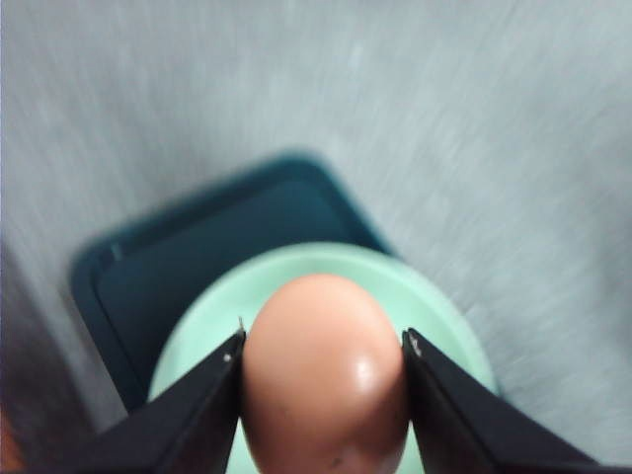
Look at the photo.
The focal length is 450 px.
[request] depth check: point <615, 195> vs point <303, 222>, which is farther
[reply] Point <615, 195> is further away.
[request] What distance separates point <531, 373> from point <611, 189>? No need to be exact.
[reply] ~16 cm
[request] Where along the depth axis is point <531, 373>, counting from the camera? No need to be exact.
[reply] The depth is 26 cm.
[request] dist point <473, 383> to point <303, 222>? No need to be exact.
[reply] Around 19 cm, point to point.
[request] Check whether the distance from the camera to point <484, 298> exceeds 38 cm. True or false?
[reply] false
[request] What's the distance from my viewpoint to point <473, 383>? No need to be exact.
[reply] Around 10 cm.
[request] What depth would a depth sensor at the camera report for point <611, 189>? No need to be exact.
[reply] 32 cm.
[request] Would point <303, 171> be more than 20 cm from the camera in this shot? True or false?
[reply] true
